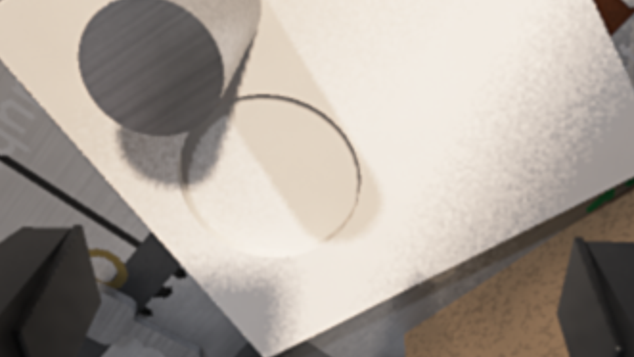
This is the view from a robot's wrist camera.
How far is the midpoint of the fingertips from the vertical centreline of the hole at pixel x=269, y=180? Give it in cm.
3 cm

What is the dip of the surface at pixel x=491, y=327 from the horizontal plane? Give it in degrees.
90 degrees

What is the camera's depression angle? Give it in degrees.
63 degrees

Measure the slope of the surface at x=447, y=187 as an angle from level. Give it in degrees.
0 degrees

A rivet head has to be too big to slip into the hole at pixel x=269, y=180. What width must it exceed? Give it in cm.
5 cm

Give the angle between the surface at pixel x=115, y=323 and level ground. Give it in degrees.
1 degree

